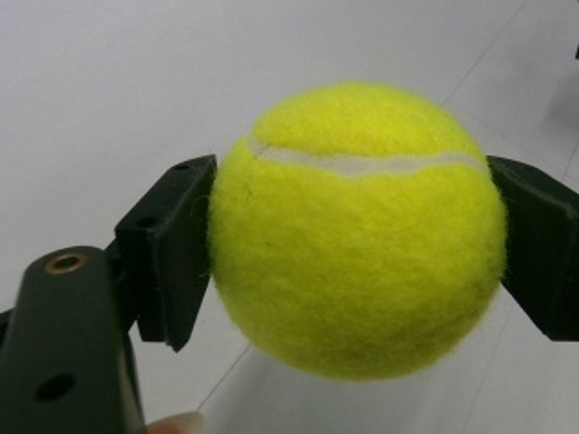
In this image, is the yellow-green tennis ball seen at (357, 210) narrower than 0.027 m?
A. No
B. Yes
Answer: A
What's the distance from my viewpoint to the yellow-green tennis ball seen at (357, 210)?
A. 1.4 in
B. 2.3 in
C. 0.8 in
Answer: B
